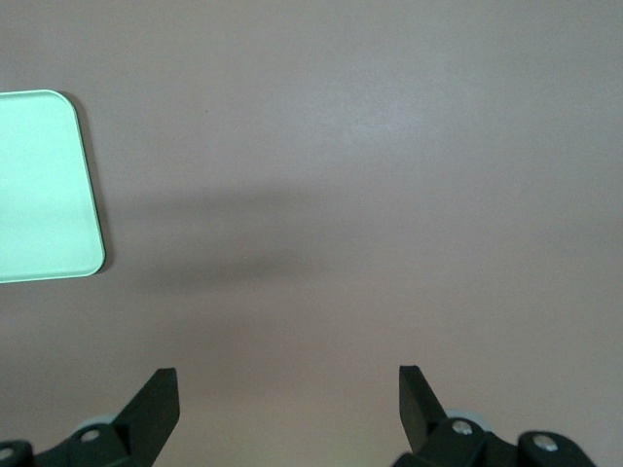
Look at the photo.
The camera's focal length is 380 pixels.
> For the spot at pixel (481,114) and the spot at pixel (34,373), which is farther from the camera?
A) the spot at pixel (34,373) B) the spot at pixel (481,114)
A
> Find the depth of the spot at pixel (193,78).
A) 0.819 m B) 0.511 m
B
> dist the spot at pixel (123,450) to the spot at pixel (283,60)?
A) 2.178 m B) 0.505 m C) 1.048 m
B
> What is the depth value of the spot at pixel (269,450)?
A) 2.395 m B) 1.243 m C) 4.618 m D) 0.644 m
D
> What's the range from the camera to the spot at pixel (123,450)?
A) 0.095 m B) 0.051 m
A
